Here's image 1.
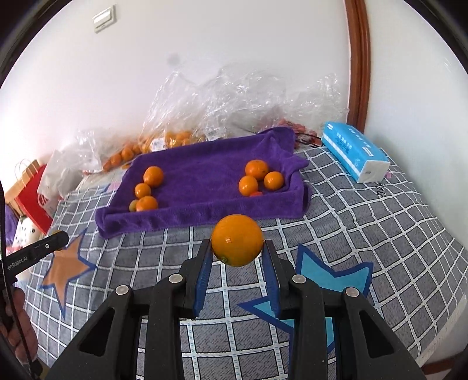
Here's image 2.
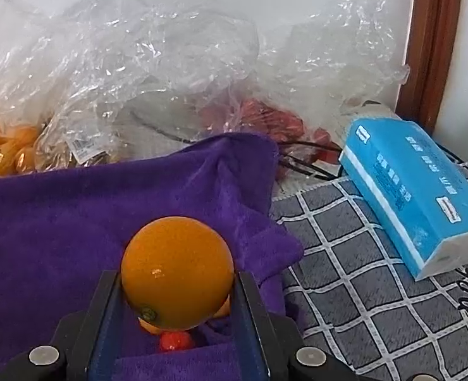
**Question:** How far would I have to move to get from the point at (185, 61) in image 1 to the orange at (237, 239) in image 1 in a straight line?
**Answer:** 52.4 centimeters

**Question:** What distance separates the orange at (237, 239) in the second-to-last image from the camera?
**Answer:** 10.4 centimeters

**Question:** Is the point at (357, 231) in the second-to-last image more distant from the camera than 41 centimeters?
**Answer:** no

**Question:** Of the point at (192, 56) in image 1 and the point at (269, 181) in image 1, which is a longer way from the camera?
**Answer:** the point at (192, 56) in image 1

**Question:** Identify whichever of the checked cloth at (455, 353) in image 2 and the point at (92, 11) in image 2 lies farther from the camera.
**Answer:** the point at (92, 11) in image 2

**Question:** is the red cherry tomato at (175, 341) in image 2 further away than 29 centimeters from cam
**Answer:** no

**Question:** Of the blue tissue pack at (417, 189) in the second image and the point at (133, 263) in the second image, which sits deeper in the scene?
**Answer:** the blue tissue pack at (417, 189) in the second image

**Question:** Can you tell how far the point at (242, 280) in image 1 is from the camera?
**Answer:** 19.4 centimeters

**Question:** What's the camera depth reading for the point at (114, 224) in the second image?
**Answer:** 33.9 centimeters

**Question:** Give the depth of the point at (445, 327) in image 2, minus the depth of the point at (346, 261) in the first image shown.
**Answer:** 7.1 centimeters

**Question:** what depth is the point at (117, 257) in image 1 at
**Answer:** 22.5 centimeters

